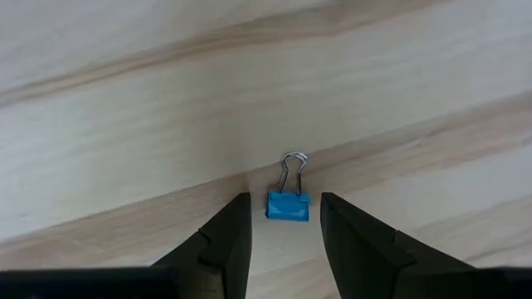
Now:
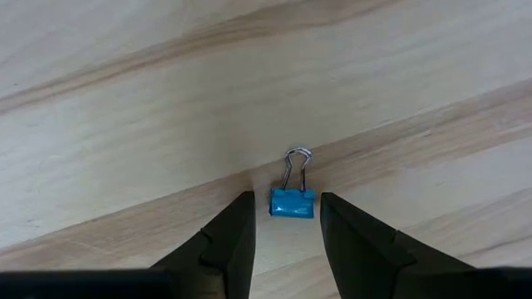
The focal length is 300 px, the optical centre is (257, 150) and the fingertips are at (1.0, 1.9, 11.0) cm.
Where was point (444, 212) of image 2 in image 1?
[432, 220]
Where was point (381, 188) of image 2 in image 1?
[373, 195]
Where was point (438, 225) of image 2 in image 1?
[426, 233]
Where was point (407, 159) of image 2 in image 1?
[397, 167]
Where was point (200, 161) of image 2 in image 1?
[197, 162]
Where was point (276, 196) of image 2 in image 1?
[272, 199]
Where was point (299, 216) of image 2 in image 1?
[294, 219]
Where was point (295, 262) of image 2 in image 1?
[288, 266]
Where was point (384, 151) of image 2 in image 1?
[375, 159]
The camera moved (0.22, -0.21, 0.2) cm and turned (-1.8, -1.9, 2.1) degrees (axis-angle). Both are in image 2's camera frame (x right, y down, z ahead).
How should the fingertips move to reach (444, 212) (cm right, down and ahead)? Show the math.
Match in image 1: (432, 220)
Lens distortion: small
With the camera's turn undone = (432, 220) rotated by (1.8, 1.9, -2.1) degrees = (447, 205)
Parallax in y = 205 - 212 = -7 px, too small to triangulate
Estimated depth ≈ 10.8 cm
Right of the camera = (x - centre x) · depth / focal length = (444 - 257) · 10.8 / 300 = 6.7 cm
Down from the camera = (y - centre y) · depth / focal length = (212 - 150) · 10.8 / 300 = 2.2 cm
From the fingertips = (right, down, depth) - fingertips = (6.7, 2.2, 10.8) - (1.0, 1.9, 11.0) = (5.7, 0.3, -0.2) cm
Between the fingers? no
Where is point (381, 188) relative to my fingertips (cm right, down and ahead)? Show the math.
Match in image 1: (373, 195)
Lens distortion: small
With the camera's turn undone = (373, 195) rotated by (1.8, 1.9, -2.1) degrees = (386, 181)
Parallax in y = 181 - 188 = -7 px, too small to triangulate
Estimated depth ≈ 10.1 cm
Right of the camera = (x - centre x) · depth / focal length = (381 - 257) · 10.1 / 300 = 4.2 cm
Down from the camera = (y - centre y) · depth / focal length = (188 - 150) · 10.1 / 300 = 1.3 cm
From the fingertips = (right, down, depth) - fingertips = (4.2, 1.3, 10.1) - (1.0, 1.9, 11.0) = (3.2, -0.6, -0.9) cm
Between the fingers? maybe
